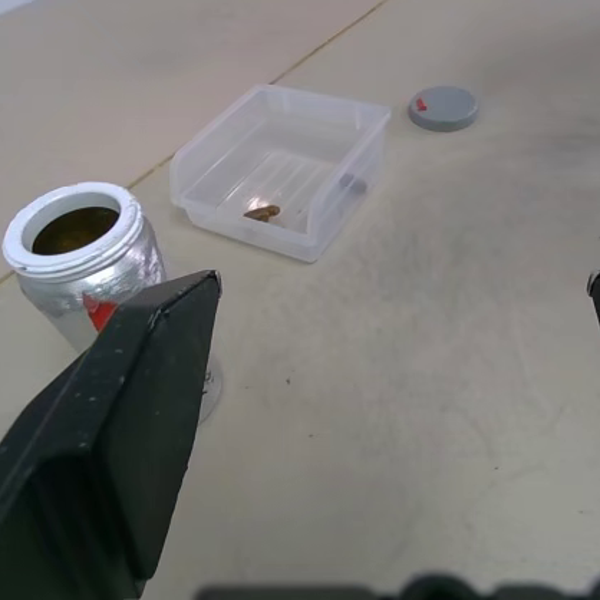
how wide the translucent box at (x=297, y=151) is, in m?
0.114
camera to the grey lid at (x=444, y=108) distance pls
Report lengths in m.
0.400
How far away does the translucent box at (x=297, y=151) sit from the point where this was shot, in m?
0.377
